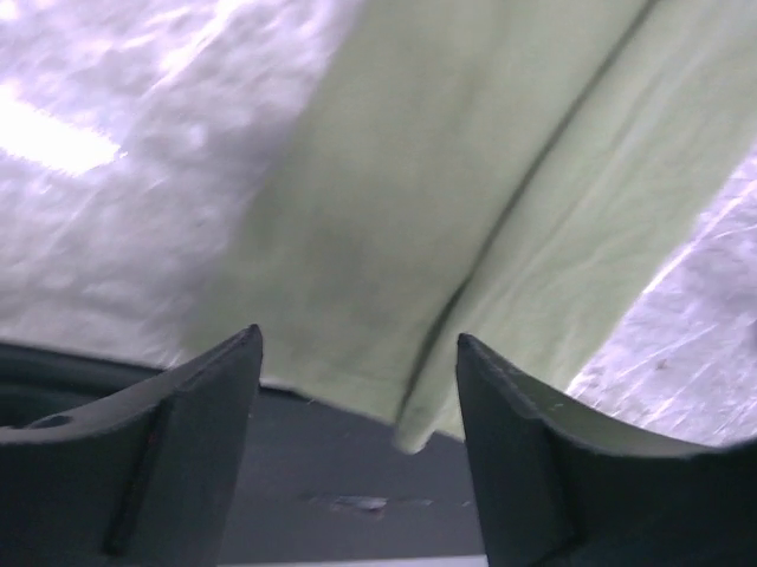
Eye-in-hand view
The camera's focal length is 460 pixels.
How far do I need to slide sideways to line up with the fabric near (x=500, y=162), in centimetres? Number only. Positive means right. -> +6.5
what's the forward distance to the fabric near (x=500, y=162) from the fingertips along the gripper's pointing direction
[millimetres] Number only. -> 111
